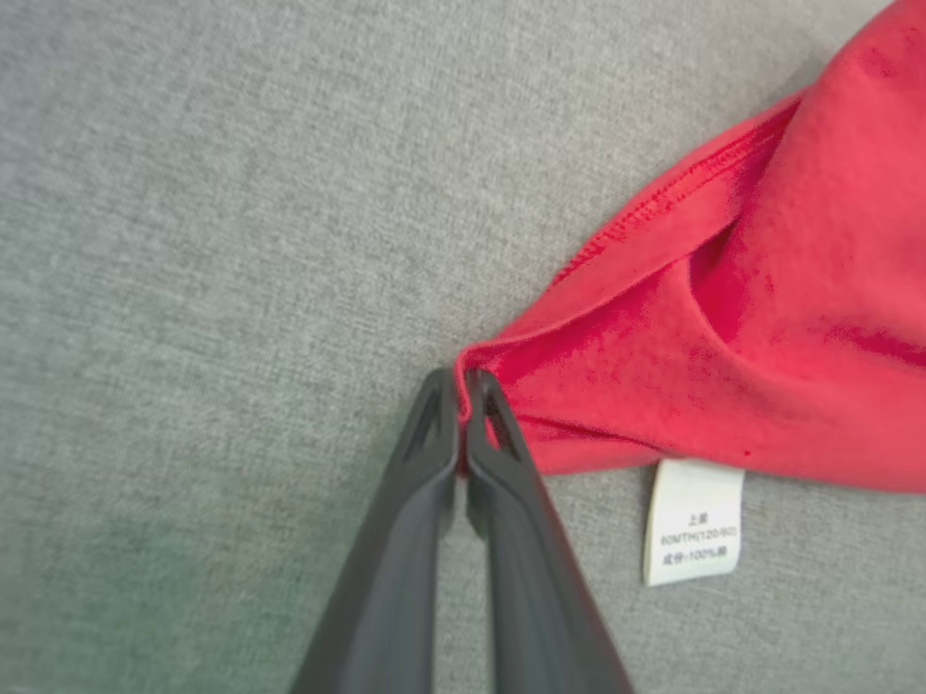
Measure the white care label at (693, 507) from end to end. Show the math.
Physical span ≈ 2.8 cm
Edge pixels: (690, 579), (696, 460)
Apparent span = √((696 - 690)² + (579 - 460)²) = 119 px
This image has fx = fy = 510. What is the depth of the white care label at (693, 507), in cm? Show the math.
Distance from the camera = focal length × physical span / apparent span = 510 × 2.8 / 119 = 12.0 cm
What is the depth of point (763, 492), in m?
0.133
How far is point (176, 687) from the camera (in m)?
0.084
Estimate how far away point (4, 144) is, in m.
0.083
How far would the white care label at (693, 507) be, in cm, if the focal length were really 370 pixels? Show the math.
Distance from the camera = focal length × physical span / apparent span = 370 × 2.8 / 119 = 8.7 cm
